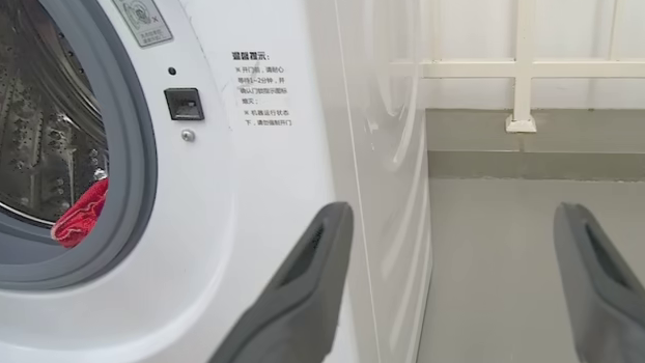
[request] Looking at this photo, would you say pixel (52, 344) is nearer to the camera than pixel (623, 140)?
(A) No
(B) Yes
[reply] (B)
[request] Camera-wise, pixel (314, 143) or pixel (268, 314), which is closer?
(A) pixel (314, 143)
(B) pixel (268, 314)
[reply] (B)
[request] In this photo, does pixel (633, 169) lie less than 79cm from the point the shot was taken from?
(A) No
(B) Yes
[reply] (A)
[request] Of the two, pixel (372, 184) and pixel (473, 230), which is closest to the camera?
(A) pixel (372, 184)
(B) pixel (473, 230)
[reply] (A)
[request] What distance separates pixel (473, 230) from pixel (52, 344)?
(A) 156cm
(B) 107cm
(C) 73cm
[reply] (C)
